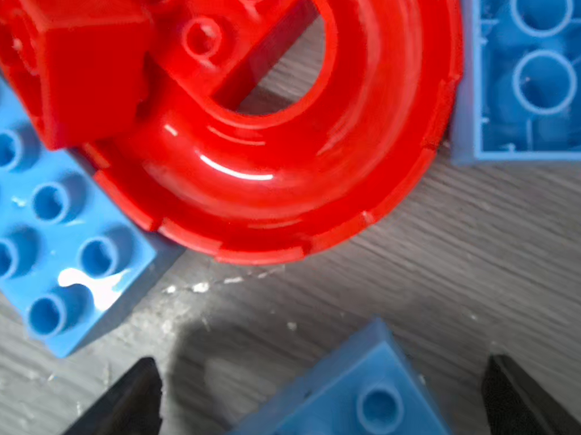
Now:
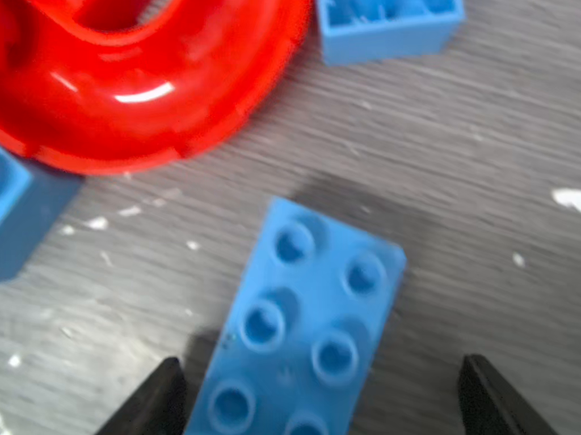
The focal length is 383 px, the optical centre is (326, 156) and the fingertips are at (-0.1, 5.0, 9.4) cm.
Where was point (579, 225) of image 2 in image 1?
out of view
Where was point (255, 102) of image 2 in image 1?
[385, 212]
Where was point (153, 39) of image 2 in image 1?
[285, 127]
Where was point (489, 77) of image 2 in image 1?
out of view
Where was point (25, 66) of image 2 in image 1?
[148, 122]
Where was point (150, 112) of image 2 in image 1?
[271, 194]
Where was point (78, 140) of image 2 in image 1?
[196, 211]
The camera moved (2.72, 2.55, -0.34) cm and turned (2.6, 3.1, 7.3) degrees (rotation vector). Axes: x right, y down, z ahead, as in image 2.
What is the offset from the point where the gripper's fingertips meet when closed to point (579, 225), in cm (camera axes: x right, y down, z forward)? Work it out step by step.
Same point in image 1: out of view, so can't triangulate
Depth by eye ≈ 10.2 cm
Right of the camera ≈ 6.8 cm
Down from the camera ≈ 1.7 cm
Offset = (right, down, depth) - fingertips = (6.8, 1.7, 10.2) - (-0.1, 5.0, 9.4) = (6.9, -3.3, 0.8) cm
Between the fingers? no
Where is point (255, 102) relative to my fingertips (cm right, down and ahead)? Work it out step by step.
Same point in image 1: (385, 212)
Lens distortion: small
Without the rotation = (385, 212) rotated by (-2.6, -3.1, -7.3) degrees = (372, 223)
Shift in y = 223 - 102 = 121 px
Pixels from centre = 223 - 156 = 67 px
Depth = (focal length · move down - pixels from centre · move ahead) / shift = (383 · 2.55 - 67 · (-0.34)) / 121 = (976.65 - (-22.78)) / 121 = 999.43 / 121 = 8.3 cm
Right of the camera = (x - centre x) · depth / focal length = (255 - 326) · 8.3 / 383 = -1.5 cm
Down from the camera = (y - centre y) · depth / focal length = (102 - 156) · 8.3 / 383 = -1.2 cm
Offset = (right, down, depth) - fingertips = (-1.5, -1.2, 8.3) - (-0.1, 5.0, 9.4) = (-1.4, -6.2, -1.1) cm
Between the fingers? no
